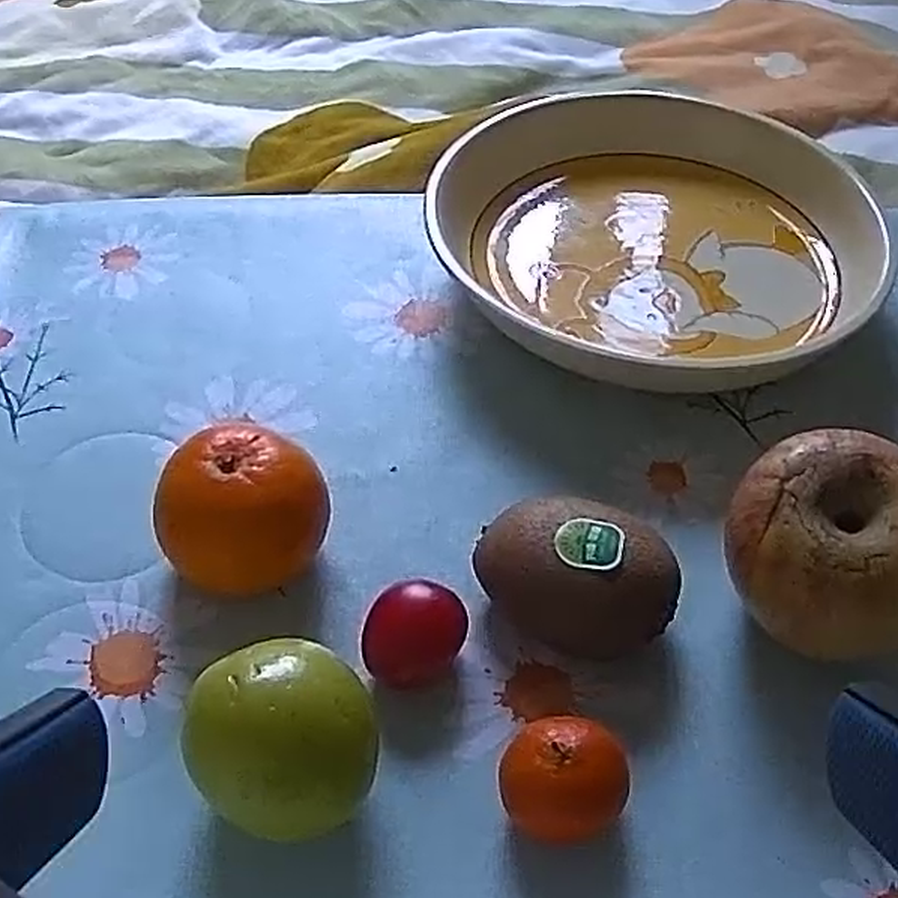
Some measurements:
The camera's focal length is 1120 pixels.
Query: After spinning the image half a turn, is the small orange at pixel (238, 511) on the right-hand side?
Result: yes
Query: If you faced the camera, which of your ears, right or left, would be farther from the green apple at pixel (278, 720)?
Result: left
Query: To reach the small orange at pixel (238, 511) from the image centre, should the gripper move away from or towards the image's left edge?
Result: towards
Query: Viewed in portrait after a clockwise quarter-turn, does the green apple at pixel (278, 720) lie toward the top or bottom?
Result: top
